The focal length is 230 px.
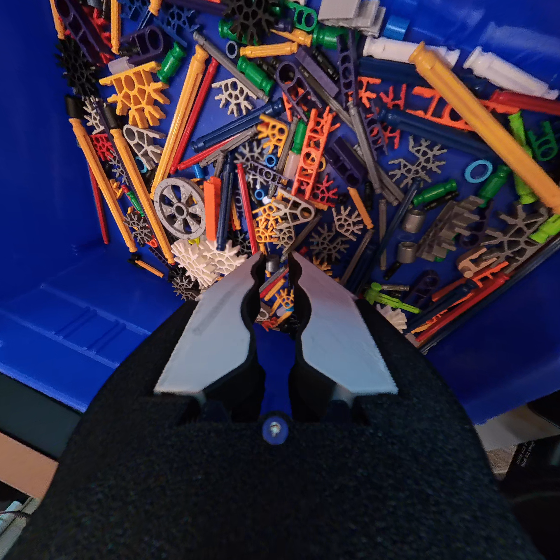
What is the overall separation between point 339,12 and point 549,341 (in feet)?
0.48

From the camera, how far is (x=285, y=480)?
44 millimetres

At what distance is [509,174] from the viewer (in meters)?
0.10

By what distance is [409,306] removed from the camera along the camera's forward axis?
14.5 cm

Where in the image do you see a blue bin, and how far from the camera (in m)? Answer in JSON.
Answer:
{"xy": [69, 309], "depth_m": 0.162}

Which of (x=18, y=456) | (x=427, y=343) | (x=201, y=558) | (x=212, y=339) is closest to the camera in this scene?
(x=201, y=558)

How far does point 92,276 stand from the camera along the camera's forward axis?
18.3 cm

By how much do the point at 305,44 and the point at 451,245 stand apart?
103 millimetres

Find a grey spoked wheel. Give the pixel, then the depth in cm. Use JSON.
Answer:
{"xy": [179, 209], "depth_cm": 15.1}

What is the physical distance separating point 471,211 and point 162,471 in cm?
13.7

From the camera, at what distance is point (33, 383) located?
13.2 cm

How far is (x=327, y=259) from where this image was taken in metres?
0.14

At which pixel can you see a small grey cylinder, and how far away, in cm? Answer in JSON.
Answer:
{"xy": [271, 263], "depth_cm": 14.5}

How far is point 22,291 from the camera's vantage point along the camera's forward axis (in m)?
0.16

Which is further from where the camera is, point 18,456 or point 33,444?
point 33,444

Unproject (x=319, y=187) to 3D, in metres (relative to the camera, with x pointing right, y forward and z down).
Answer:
(0.021, 0.124, -0.049)

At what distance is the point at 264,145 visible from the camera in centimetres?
12.1

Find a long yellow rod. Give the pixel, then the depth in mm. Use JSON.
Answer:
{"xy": [484, 121], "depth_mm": 86}

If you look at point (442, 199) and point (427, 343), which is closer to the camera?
point (442, 199)

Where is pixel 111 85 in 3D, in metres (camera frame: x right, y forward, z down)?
(-0.092, 0.128, -0.106)
